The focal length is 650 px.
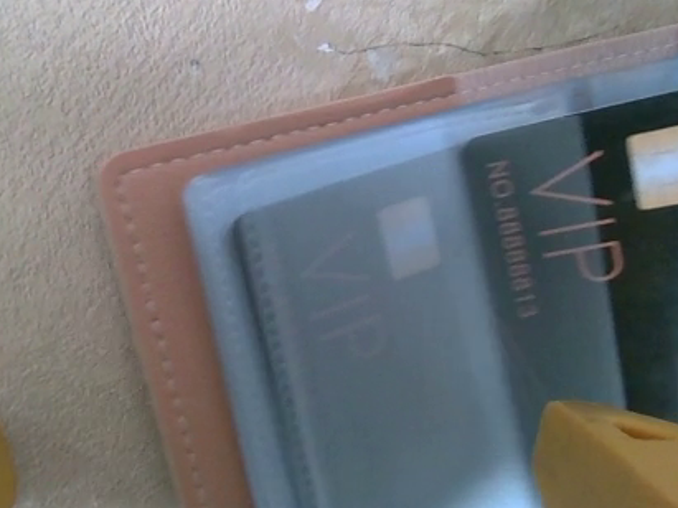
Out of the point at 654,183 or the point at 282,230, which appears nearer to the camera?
the point at 282,230

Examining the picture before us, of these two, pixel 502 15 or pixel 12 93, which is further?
pixel 502 15

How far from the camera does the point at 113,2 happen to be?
0.282ft

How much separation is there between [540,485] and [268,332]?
45 mm

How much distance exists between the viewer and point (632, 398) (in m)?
0.13

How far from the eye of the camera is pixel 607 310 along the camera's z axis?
0.12 meters

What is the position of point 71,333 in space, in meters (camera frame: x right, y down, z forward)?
(-0.039, 0.012, 0.092)

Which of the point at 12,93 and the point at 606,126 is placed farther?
the point at 606,126

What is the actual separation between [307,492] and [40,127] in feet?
0.22

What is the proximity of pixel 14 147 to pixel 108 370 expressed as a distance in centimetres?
3.6

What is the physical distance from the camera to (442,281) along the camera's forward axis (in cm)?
10.3

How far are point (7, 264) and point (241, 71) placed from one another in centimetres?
4.4

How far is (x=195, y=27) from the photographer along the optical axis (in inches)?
3.57

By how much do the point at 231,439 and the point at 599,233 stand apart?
0.07 meters

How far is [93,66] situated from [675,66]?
0.324ft

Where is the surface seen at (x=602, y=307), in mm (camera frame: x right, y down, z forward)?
(45, 9, 118)

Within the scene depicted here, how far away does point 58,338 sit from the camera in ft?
0.30

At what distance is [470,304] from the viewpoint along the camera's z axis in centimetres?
10.6

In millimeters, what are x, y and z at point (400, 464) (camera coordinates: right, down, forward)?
(9, 33, 107)

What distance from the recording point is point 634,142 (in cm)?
11.6

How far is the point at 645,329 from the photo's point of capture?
0.12 m
